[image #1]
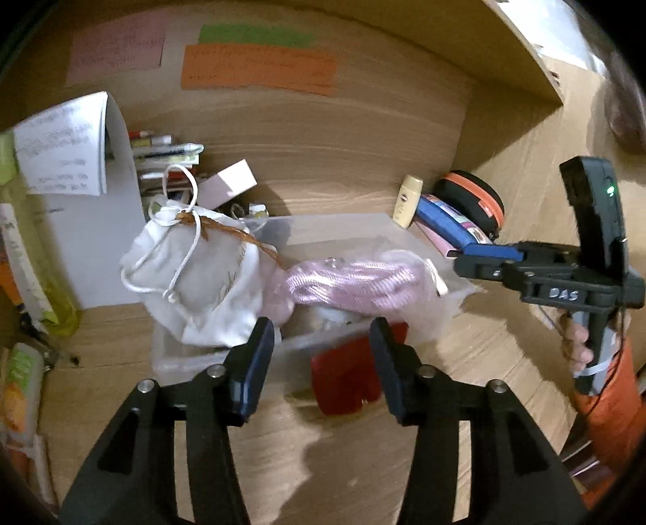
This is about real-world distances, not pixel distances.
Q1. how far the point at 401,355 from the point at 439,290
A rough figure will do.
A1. About 125 mm

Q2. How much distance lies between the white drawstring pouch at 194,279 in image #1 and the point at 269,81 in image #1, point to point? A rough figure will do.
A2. About 278 mm

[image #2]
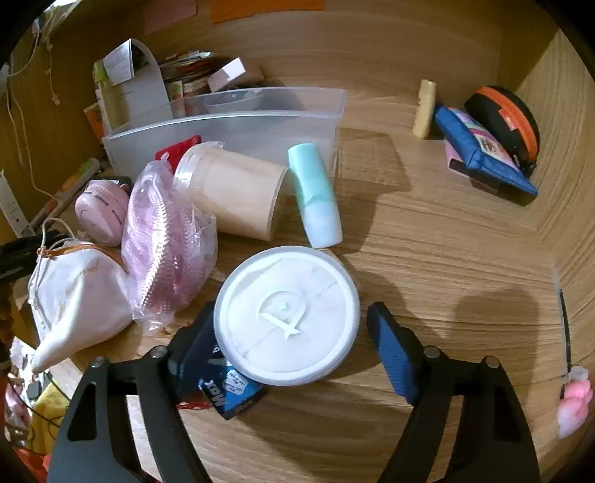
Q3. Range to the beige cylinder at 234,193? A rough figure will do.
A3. About 132 mm

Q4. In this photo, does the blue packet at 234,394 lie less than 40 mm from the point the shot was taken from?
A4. No

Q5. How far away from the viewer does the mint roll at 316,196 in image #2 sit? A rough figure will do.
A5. About 142 mm

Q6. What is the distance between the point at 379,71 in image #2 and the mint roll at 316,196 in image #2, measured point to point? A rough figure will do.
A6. About 322 mm

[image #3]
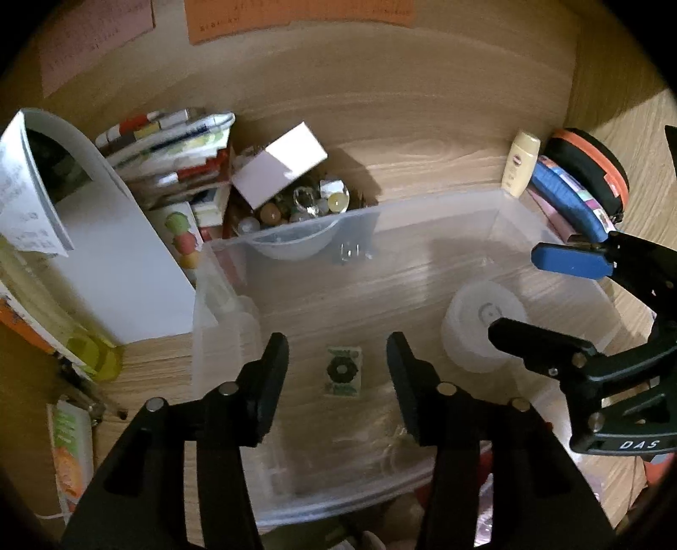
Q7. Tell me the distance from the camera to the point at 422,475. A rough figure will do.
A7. About 125 mm

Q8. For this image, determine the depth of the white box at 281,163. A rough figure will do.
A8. About 179 mm

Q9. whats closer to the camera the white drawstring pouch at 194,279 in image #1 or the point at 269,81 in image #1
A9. The white drawstring pouch at 194,279 in image #1

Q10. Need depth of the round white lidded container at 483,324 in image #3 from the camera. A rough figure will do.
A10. About 155 mm

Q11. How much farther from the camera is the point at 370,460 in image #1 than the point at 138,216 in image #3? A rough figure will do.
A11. 26 mm

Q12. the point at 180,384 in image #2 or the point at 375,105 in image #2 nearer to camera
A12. The point at 180,384 in image #2

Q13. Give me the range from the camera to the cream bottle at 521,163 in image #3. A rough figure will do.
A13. About 267 mm

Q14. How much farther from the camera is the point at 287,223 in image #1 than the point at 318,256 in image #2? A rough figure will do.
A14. 166 mm

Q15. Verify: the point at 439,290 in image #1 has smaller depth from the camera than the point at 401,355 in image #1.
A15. No

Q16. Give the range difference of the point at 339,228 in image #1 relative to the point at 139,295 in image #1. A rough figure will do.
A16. About 191 mm

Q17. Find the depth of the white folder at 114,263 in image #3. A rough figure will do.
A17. About 129 mm

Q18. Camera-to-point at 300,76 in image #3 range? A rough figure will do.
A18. About 185 mm

